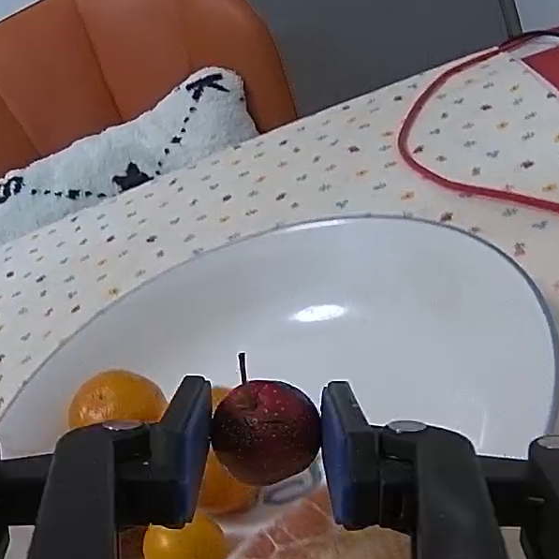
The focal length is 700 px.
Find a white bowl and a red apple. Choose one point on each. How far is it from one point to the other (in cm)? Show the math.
White bowl: pixel (435, 326), depth ≈ 24.3 cm
Red apple: pixel (263, 431), depth ≈ 12.5 cm
Gap across the image ≈ 6.0 cm
Depth gap = 24.3 − 12.5 = 11.8 cm
Total distance = √(gap across the image² + depth gap²) = √(6.0² + 11.8²) = 13.2 cm
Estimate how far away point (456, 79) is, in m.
0.487
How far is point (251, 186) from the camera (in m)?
0.459
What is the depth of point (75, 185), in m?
0.847
